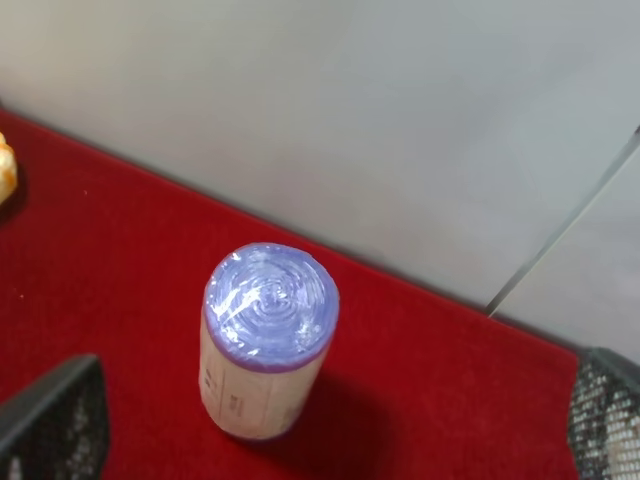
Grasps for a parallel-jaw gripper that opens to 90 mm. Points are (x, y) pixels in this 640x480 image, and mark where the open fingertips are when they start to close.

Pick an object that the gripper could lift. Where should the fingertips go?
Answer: [[182, 306], [348, 349]]

